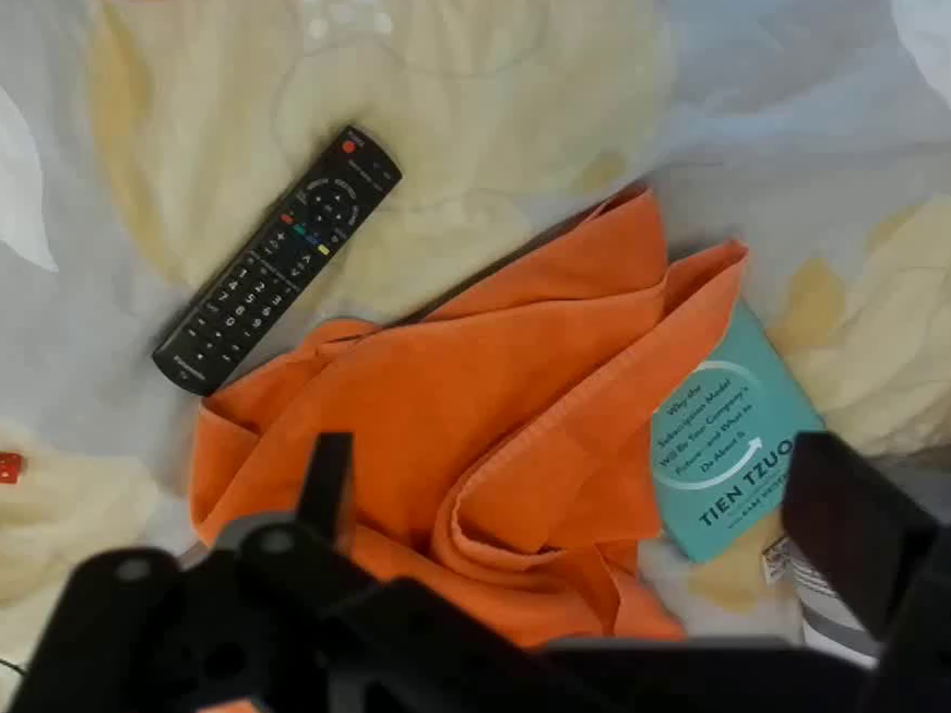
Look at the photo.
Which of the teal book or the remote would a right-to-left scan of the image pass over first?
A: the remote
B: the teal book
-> B
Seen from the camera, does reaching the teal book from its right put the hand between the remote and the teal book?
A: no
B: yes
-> A
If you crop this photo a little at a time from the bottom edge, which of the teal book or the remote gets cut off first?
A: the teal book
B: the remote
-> A
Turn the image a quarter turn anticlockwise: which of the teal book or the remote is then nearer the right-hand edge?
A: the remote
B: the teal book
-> B
